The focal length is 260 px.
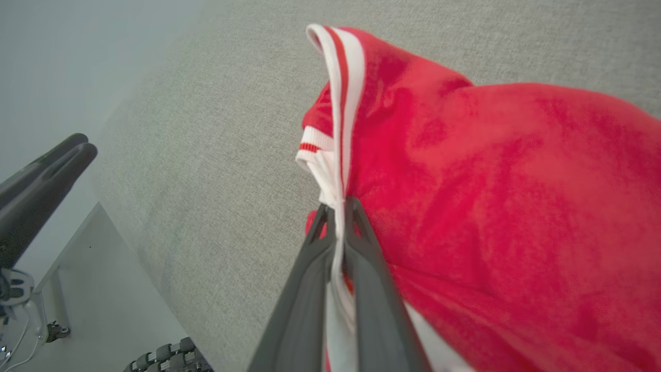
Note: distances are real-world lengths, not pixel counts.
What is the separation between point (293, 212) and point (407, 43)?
0.165 m

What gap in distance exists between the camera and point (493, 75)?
169 mm

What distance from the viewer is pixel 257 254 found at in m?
0.191

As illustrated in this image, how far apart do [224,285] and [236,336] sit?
3.9 cm

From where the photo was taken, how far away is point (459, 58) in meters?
0.182

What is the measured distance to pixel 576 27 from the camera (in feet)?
0.506

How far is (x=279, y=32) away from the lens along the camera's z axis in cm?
25.2

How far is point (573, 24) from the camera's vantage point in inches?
6.13

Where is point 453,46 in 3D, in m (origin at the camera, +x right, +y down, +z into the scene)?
(0.093, -0.105, 0.188)

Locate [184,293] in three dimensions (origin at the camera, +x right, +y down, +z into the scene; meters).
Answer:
(-0.131, 0.098, 0.228)

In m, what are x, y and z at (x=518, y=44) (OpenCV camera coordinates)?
(0.129, -0.097, 0.167)

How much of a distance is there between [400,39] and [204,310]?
0.279 meters

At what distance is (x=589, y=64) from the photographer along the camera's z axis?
14.2cm

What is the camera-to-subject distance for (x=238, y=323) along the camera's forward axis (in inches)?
7.17

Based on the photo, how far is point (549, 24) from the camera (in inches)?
6.40

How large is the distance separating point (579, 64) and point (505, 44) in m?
0.046

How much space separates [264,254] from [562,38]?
0.249 m
